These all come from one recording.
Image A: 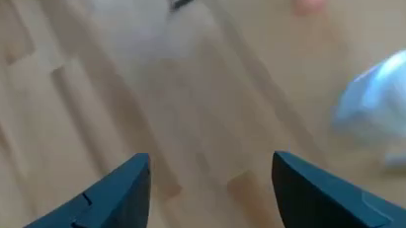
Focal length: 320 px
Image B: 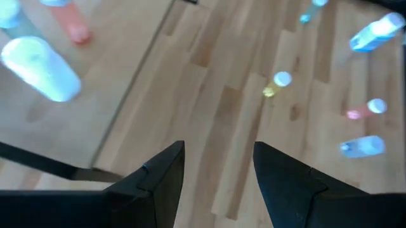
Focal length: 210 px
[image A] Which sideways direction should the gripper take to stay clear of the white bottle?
left

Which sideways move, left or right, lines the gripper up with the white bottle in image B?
left

